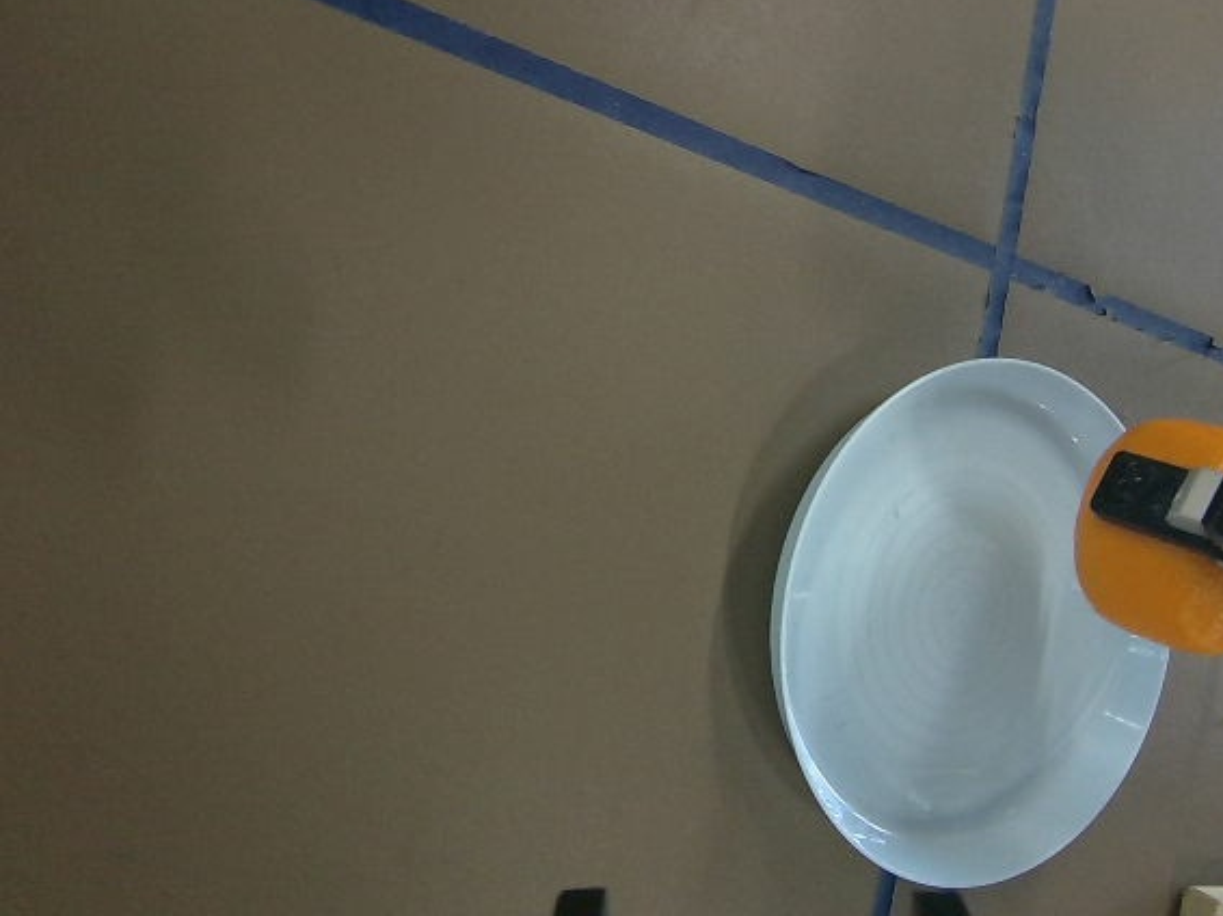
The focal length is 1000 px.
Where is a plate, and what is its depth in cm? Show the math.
Position in the image: (966, 711)
Opposite edges: (913, 383), (1011, 875)
Apparent size = √((1011 − 913)² + (875 − 383)²) = 502 px
True size ≈ 18.6 cm
Distance from the camera = focal length × true size ÷ apparent size = 1000 × 18.6 ÷ 502 = 37.1 cm
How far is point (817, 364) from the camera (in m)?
0.347
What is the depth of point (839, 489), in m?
0.344
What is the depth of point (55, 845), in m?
0.244
